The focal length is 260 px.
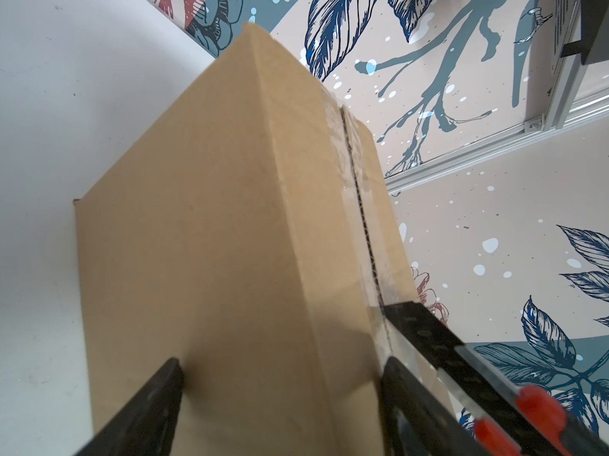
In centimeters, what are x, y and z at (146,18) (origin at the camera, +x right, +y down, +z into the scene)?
(-16.4, -20.4, 24.6)

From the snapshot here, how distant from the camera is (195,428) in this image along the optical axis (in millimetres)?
87

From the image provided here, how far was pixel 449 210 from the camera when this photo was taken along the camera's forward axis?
731 mm

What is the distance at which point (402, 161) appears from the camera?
74.0cm

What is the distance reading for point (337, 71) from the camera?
0.443 metres

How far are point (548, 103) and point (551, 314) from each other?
1.331 feet

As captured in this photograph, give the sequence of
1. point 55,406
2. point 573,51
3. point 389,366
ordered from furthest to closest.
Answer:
point 573,51
point 55,406
point 389,366

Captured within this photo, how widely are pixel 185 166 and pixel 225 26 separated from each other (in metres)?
0.339

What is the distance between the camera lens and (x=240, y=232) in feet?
0.259

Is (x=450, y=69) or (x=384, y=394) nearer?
(x=384, y=394)

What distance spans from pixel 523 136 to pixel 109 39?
81.9cm

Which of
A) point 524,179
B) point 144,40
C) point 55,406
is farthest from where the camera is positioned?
point 524,179

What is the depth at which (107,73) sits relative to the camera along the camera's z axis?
0.645ft

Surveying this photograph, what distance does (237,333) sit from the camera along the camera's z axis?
0.252 feet

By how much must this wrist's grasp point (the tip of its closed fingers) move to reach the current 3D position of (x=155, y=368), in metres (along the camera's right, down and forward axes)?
(-0.051, 0.005, 0.006)

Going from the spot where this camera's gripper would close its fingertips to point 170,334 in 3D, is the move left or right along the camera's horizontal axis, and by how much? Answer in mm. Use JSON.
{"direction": "left", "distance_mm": 42}

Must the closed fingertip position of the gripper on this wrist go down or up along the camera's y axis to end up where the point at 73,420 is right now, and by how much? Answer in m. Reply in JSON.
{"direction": "down", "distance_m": 0.052}

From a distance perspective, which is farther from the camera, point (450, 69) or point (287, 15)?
point (450, 69)

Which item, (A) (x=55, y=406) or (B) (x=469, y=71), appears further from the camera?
(B) (x=469, y=71)

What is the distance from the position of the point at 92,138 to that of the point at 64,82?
0.135 ft

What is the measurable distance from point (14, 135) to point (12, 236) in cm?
6.0

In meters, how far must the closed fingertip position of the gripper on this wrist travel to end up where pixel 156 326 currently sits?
0.052

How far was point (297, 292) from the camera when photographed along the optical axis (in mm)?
68

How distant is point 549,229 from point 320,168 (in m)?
0.738

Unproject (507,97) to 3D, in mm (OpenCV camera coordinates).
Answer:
(420, -255, 574)

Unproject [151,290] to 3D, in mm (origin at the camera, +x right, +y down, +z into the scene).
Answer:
(-66, 25, 104)

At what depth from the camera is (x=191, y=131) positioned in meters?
0.094
